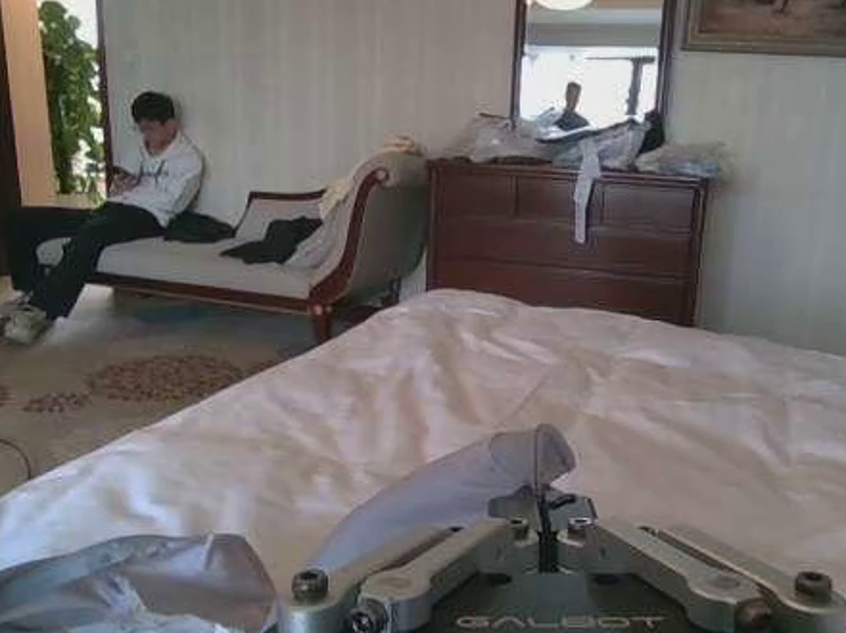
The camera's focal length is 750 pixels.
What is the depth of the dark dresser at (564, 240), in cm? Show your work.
Real span ≈ 113.7 cm
Edges: (430, 229), (698, 252)
Span in the image = √((698 - 430)² + (252 - 229)²) = 269 px
Depth = focal length × real span / span in the image = 750 × 113.7 / 269 = 317.0 cm
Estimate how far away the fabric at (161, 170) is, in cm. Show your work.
Real span ≈ 47.3 cm
Edges: (141, 208), (181, 134)
Span in the image = √((181 - 141)² + (208 - 134)²) = 84 px
Depth = focal length × real span / span in the image = 750 × 47.3 / 84 = 422.3 cm
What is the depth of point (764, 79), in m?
3.211
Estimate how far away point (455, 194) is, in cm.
322.1
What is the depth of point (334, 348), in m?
1.314
